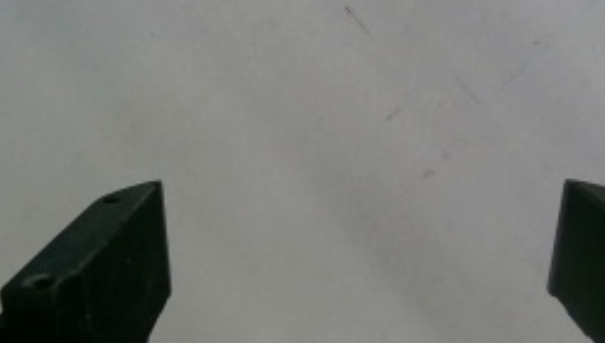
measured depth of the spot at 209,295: 0.217 m
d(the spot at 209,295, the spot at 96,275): 0.149 m
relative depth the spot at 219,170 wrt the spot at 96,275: 0.143 m
